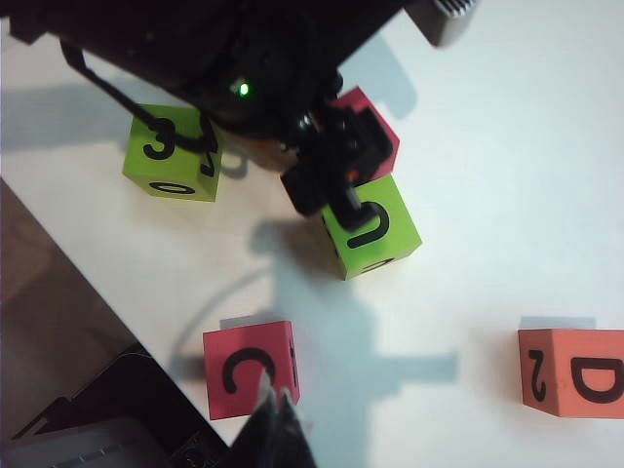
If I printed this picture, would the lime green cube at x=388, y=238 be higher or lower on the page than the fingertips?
higher
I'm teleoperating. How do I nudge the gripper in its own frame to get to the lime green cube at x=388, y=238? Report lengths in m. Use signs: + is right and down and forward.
(0.050, 0.068, 0.176)
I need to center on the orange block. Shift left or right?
right
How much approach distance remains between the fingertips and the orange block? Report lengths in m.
0.122
